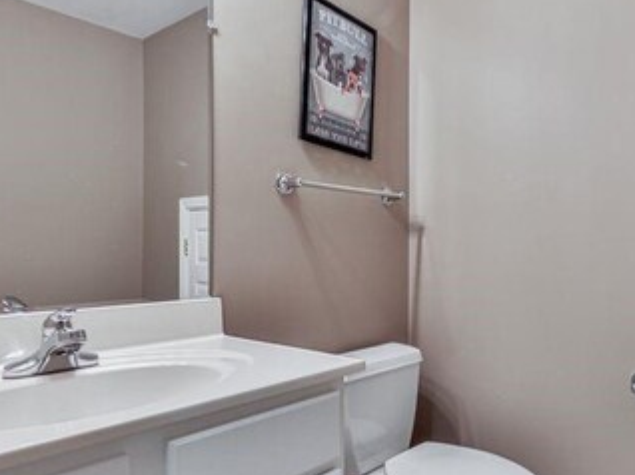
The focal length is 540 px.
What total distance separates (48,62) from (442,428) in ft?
5.41

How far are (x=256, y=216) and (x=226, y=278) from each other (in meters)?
0.20

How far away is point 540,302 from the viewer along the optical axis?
1683 millimetres

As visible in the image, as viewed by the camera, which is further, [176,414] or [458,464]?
[458,464]

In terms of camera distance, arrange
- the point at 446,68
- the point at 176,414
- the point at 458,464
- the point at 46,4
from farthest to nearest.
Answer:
the point at 446,68, the point at 458,464, the point at 46,4, the point at 176,414

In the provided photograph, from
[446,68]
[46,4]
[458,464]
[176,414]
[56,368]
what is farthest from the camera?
[446,68]

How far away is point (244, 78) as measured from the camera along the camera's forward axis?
1516mm

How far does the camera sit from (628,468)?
1.49m

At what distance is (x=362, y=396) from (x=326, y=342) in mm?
225

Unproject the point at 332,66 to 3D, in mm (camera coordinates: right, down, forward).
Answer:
(52, -534, 1732)

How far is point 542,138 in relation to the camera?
1.69 metres

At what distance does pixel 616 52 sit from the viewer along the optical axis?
1556mm

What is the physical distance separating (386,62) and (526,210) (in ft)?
2.40

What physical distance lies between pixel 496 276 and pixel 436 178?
423 mm

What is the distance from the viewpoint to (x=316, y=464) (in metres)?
0.99

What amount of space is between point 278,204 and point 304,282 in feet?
0.83

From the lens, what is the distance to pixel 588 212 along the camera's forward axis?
159 cm

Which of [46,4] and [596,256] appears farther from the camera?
[596,256]

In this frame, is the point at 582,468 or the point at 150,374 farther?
the point at 582,468

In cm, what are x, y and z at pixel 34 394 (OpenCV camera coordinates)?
(-50, 28, 96)

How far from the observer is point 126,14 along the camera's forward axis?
4.36 feet

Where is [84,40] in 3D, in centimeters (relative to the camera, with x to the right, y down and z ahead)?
(-52, -44, 126)

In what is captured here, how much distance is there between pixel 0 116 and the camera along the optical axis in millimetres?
1133
